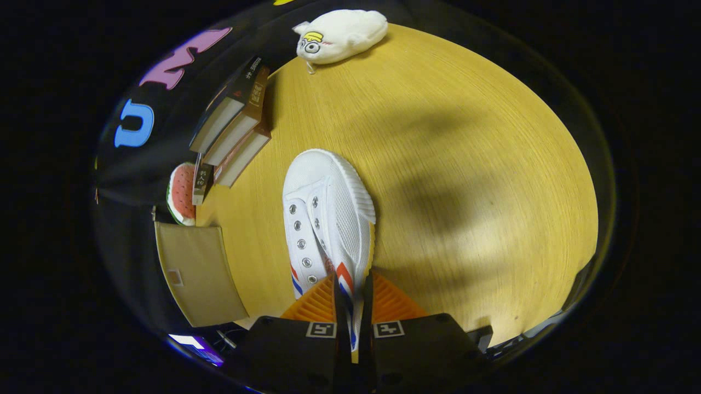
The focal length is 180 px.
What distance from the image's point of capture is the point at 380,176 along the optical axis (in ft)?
0.561

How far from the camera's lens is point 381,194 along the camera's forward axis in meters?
0.169

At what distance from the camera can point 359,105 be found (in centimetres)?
19.3

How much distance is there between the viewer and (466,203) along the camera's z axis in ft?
0.426

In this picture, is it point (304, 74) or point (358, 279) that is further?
point (304, 74)

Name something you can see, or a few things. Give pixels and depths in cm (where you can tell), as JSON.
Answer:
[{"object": "tan storage box", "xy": [200, 274]}, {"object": "white plush toy", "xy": [339, 35]}, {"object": "wooden table", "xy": [465, 163], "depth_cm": 13.2}]

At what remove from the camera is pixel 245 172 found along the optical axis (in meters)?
0.305

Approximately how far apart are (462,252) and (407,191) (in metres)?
0.079

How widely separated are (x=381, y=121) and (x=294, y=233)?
16.1 centimetres

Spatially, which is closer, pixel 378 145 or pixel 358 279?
pixel 358 279

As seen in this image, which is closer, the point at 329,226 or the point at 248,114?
the point at 329,226

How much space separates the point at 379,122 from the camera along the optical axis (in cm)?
17.7

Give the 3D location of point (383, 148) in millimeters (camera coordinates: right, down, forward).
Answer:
(28, -65, 173)

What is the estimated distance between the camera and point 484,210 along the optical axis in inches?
4.78

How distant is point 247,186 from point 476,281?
373 mm

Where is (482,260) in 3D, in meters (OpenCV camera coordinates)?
(0.107, 0.055, 0.116)

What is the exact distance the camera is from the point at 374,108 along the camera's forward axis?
0.599 ft

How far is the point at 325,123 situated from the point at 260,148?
0.494 feet
